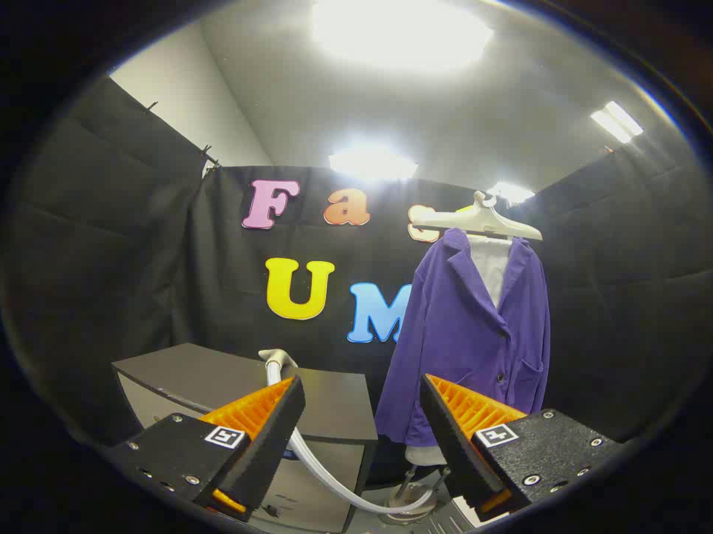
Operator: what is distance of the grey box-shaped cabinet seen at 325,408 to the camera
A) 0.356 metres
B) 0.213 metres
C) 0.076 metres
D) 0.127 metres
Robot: A)
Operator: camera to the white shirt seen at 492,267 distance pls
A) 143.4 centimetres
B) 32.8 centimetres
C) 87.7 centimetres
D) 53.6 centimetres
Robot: D)
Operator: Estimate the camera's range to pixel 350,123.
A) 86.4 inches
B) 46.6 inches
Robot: A)
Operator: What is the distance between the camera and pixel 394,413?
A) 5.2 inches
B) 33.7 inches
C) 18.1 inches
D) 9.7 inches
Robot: C)
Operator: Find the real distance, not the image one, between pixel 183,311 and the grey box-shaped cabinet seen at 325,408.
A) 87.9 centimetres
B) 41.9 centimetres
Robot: A)
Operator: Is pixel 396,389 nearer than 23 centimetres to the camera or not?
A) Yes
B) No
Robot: B)
